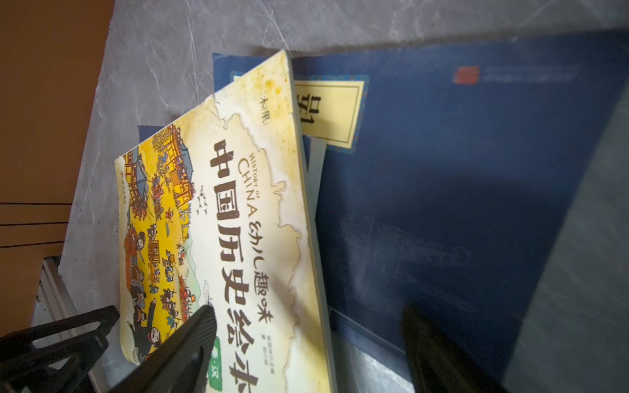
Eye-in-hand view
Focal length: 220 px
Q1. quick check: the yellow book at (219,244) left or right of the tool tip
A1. Left.

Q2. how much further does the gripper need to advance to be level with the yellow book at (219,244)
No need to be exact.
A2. 5 cm.

